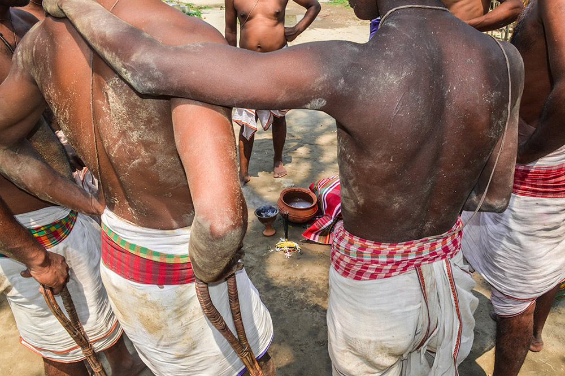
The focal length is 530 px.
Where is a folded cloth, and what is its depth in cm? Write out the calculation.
Pixel: (325, 210)
Edges: (319, 242), (331, 176)
Size in pixels = sqrt((331 - 319)^2 + (242 - 176)^2) = 67 px
Actual size ≈ 32.6 cm
Depth = focal length * actual size / size in pixels = 530 * 32.6 / 67 = 257.9 cm
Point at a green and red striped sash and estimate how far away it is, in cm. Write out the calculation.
Pixel: (143, 262)
Edges: (101, 247), (193, 279)
Size in pixels = sqrt((193 - 101)^2 + (279 - 247)^2) = 97 px
Actual size ≈ 23.6 cm
Depth = focal length * actual size / size in pixels = 530 * 23.6 / 97 = 128.9 cm
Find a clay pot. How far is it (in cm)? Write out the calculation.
Pixel: (298, 204)
Edges: (280, 195), (315, 212)
Size in pixels = sqrt((315 - 280)^2 + (212 - 195)^2) = 39 px
Actual size ≈ 19.7 cm
Depth = focal length * actual size / size in pixels = 530 * 19.7 / 39 = 267.7 cm
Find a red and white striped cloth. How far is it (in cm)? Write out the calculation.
Pixel: (389, 254)
Edges: (331, 259), (460, 247)
Size in pixels = sqrt((460 - 331)^2 + (259 - 247)^2) = 130 px
Actual size ≈ 32.2 cm
Depth = focal length * actual size / size in pixels = 530 * 32.2 / 130 = 131.3 cm
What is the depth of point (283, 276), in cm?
232.8
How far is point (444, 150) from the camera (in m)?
1.17
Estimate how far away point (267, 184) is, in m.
3.16
